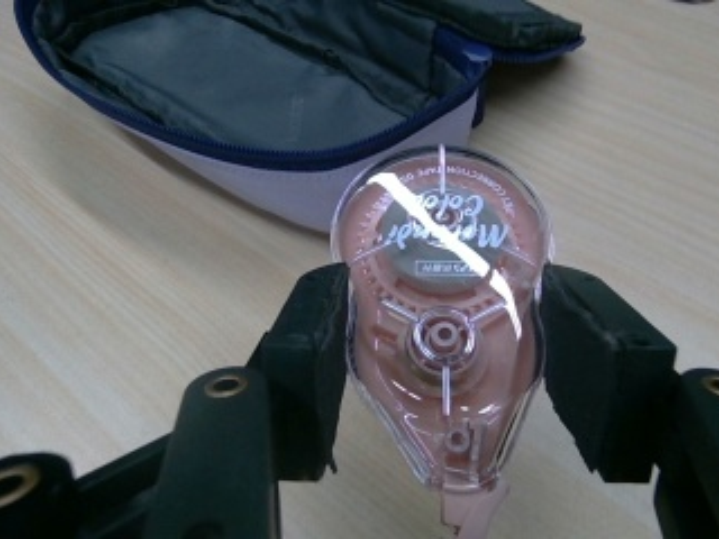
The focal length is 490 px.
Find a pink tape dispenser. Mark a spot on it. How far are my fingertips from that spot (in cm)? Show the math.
Where the fingertips would meet: pixel (440, 297), depth: about 11.2 cm
Pink tape dispenser: pixel (439, 223), depth: about 9.0 cm
Forward = object depth - fingertip depth = 9.0 - 11.2 = -2.2 cm
Right of the fingertips: about -0.2 cm
Down from the fingertips: about -1.5 cm
Distance = sqrt(forward^2 + right^2 + down^2) = sqrt((-2.2)^2 + (-0.2)^2 + (-1.5)^2) = 2.7 cm
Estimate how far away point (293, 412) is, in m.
0.071
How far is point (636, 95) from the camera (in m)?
0.261
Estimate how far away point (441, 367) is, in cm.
8.2
